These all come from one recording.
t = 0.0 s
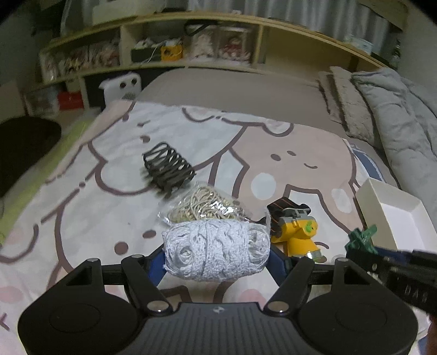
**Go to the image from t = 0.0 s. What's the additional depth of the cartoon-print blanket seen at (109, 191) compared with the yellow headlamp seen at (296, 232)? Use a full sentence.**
Taking the yellow headlamp seen at (296, 232) as the reference, the cartoon-print blanket seen at (109, 191) is farther away by 4.8 cm.

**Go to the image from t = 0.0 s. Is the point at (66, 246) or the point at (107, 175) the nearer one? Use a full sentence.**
Depth-wise, of the point at (66, 246) and the point at (107, 175), the nearer is the point at (66, 246).

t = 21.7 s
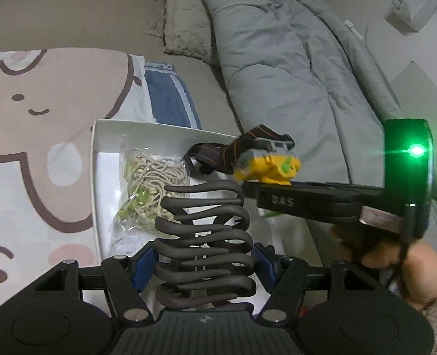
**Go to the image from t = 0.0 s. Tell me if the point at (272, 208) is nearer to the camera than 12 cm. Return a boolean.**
false

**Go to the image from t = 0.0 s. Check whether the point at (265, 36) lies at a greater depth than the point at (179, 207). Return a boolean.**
true

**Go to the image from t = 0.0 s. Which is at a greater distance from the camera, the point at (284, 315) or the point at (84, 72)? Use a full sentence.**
Given the point at (284, 315) and the point at (84, 72), the farther one from the lens is the point at (84, 72).

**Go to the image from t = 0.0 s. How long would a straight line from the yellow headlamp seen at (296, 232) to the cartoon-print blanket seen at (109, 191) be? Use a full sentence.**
As the crow flies, the yellow headlamp seen at (296, 232) to the cartoon-print blanket seen at (109, 191) is 29.1 cm.

